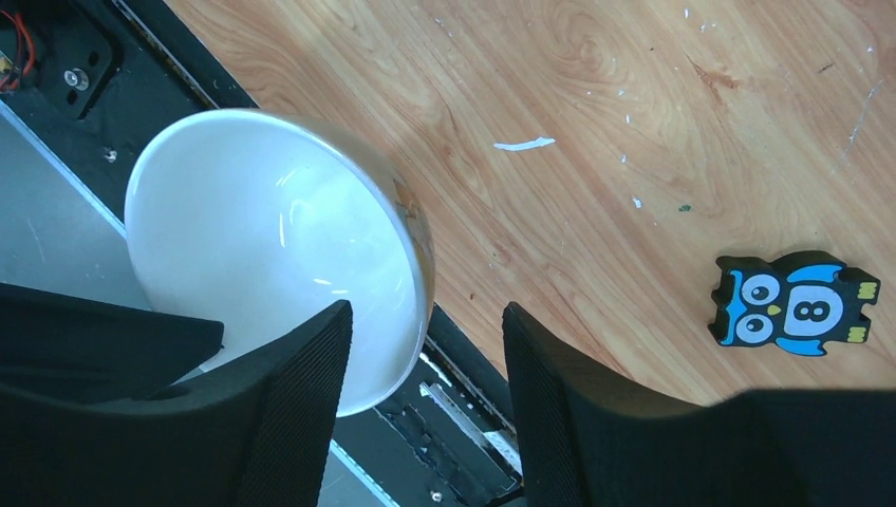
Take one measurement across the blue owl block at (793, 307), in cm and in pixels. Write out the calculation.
True size ≈ 5.3 cm
Edge pixels: (788, 350), (800, 252)
Size in the image = √((800 − 788)² + (350 − 252)²) = 99 px
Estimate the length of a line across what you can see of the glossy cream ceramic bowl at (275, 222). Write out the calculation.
True size ≈ 10.5 cm
Edge pixels: (125, 199), (432, 302)
Size in the image = √((432 − 125)² + (302 − 199)²) = 324 px
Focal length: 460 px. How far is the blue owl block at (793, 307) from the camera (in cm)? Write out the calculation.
Depth = focal length × true size / size in the image = 460 × 5.3 / 99 = 24.6 cm
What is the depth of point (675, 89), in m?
0.232
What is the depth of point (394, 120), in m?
0.272
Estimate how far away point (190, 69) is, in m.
0.296
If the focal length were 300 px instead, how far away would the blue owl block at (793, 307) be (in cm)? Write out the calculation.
Depth = focal length × true size / size in the image = 300 × 5.3 / 99 = 16.1 cm
